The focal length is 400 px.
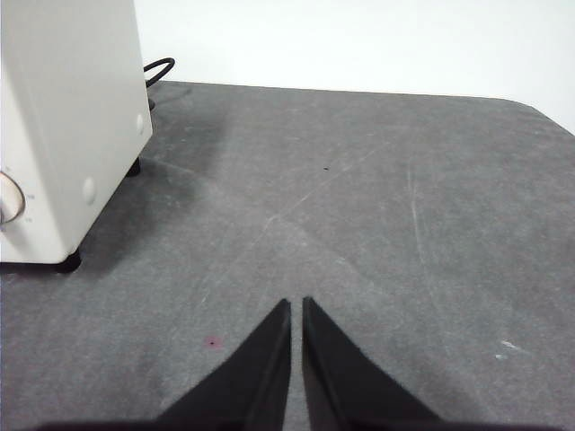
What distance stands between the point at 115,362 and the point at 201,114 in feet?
1.309

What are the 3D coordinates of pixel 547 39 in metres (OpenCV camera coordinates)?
(0.402, -0.278, 0.645)

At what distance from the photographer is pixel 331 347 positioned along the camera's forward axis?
89 mm

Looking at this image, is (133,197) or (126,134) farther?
(133,197)

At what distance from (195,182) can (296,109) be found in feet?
0.830

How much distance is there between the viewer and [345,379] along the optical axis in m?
0.077

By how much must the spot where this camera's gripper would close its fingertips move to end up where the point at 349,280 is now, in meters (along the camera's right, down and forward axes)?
(0.041, 0.020, 0.181)

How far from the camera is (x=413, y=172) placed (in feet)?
1.503

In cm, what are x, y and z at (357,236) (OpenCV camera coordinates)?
(5.4, 1.9, 35.1)

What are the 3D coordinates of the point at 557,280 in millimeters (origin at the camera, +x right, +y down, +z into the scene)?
(205, 52, 318)

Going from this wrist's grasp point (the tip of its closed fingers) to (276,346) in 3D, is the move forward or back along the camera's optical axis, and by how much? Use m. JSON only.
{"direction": "back", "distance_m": 0.033}

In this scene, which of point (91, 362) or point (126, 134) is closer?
point (91, 362)

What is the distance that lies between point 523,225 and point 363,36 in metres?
0.408

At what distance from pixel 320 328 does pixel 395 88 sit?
2.178 ft

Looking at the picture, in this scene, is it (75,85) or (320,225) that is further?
(320,225)

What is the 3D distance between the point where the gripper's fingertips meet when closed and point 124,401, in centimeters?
14.7

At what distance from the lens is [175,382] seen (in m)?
0.227

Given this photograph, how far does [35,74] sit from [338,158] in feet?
1.063

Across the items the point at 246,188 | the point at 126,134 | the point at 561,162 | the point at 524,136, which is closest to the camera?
the point at 126,134

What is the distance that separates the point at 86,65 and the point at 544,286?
36.6 centimetres

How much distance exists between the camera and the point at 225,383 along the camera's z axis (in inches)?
2.98

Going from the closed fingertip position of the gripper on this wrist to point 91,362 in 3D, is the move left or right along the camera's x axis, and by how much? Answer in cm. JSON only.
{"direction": "left", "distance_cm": 11.7}

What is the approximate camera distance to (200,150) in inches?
18.55

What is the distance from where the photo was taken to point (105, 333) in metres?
0.250

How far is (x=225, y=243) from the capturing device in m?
0.331

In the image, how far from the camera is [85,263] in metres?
0.300

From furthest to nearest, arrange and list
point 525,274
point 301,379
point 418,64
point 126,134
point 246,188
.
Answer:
1. point 418,64
2. point 246,188
3. point 126,134
4. point 525,274
5. point 301,379
